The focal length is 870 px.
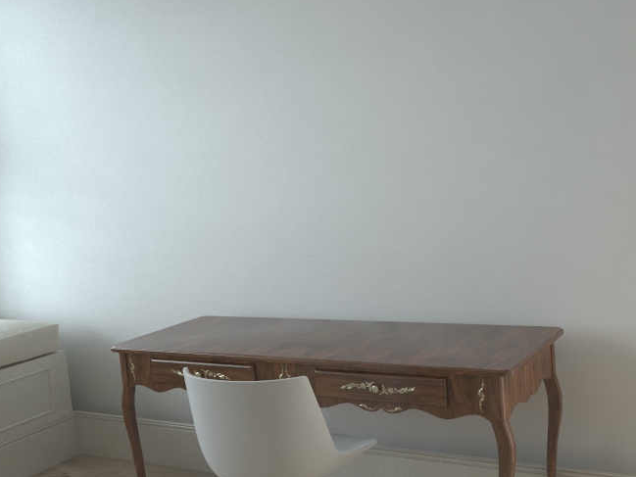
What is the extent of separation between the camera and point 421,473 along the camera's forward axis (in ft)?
10.1

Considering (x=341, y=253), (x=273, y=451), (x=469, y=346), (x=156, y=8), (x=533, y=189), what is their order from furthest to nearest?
(x=156, y=8) → (x=341, y=253) → (x=533, y=189) → (x=469, y=346) → (x=273, y=451)

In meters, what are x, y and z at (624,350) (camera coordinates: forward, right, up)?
(2.75, 0.96, -0.35)

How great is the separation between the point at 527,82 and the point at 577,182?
0.36 m

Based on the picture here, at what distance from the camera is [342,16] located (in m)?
3.10

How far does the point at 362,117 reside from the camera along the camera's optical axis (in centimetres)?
311

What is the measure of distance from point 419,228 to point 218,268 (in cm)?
91

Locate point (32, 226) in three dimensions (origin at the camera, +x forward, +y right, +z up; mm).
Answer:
(4046, -1337, 55)

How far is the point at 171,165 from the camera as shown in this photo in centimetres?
358

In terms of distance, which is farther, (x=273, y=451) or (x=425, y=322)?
(x=425, y=322)

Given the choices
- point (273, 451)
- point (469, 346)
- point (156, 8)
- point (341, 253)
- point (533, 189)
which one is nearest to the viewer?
point (273, 451)

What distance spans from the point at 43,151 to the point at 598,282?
8.21ft

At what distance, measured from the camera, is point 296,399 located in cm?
222

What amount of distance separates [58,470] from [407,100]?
2.19 metres

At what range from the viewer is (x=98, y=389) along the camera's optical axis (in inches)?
156

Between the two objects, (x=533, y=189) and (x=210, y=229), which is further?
(x=210, y=229)

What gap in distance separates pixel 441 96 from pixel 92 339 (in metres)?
1.99

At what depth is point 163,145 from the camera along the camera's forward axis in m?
3.59

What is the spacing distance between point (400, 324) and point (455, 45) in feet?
3.14

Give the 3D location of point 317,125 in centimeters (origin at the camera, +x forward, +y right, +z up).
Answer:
(321, 0, 42)

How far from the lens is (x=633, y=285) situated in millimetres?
2713

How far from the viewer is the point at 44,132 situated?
393 centimetres

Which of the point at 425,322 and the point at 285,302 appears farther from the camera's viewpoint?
the point at 285,302
